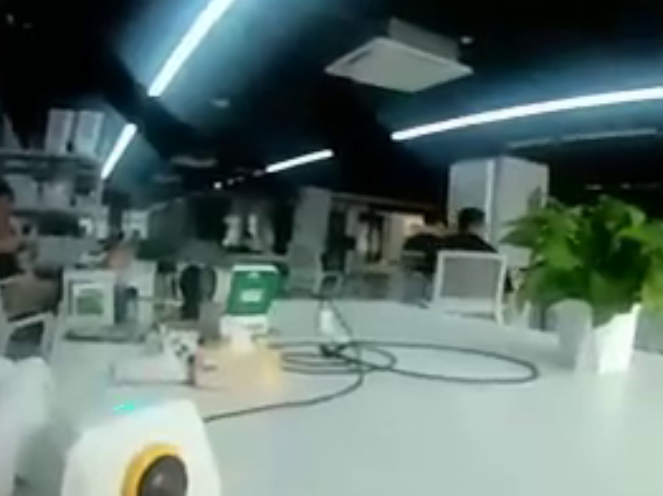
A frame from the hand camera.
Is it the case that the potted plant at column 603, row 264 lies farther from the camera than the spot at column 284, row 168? no
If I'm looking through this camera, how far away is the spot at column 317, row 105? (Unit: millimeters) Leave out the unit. 5101
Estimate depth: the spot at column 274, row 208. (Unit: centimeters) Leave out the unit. 555.9
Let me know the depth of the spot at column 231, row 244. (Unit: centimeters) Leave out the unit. 560.4
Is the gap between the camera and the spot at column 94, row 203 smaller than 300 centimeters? no
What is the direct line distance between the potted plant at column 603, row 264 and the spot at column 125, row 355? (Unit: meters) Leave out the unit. 0.793
